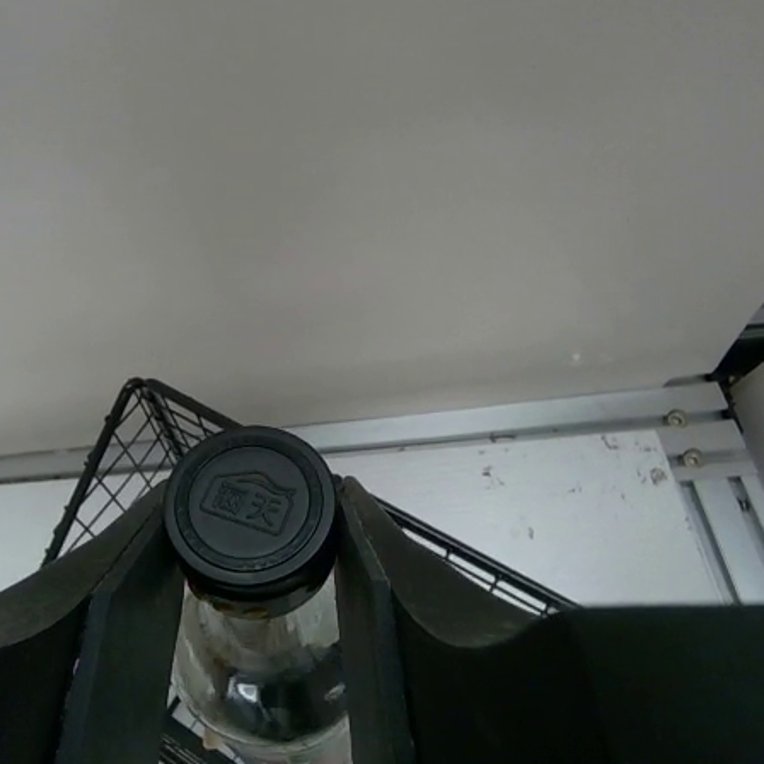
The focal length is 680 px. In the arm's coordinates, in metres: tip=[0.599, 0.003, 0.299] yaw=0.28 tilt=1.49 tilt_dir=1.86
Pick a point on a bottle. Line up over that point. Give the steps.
Bottle: at (249, 502)
Going straight down, the gripper lands at: (261, 492)
Gap right in the picture ≈ 0.002 m
Gap up in the picture ≈ -0.016 m
Picture right, in the arm's axes = (cos(yaw), sin(yaw)) = (cos(0.28), sin(0.28)) = (0.961, 0.276)
Picture up, in the arm's axes = (-sin(yaw), cos(yaw)) = (-0.276, 0.961)
Move = gap right × picture right + gap up × picture up = 0.002 × (0.961, 0.276) + (-0.016) × (-0.276, 0.961) = (0.006, -0.015) m
Target = tip + move = (0.599, 0.003) + (0.006, -0.015) = (0.605, -0.012) m
Length of the move = √(0.006² + (-0.015)²) = 0.016 m
Lined up to begin with (within 0.02 m)? 0.016 < 0.02, so yes
